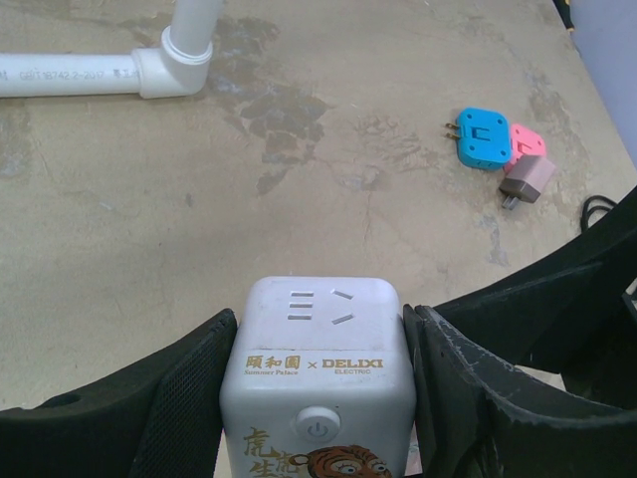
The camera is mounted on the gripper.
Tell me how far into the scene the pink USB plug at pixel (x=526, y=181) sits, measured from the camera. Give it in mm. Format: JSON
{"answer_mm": 431}
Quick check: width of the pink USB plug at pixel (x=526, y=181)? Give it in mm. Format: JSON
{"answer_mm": 38}
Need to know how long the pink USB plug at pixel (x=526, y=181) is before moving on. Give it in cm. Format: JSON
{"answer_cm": 6.3}
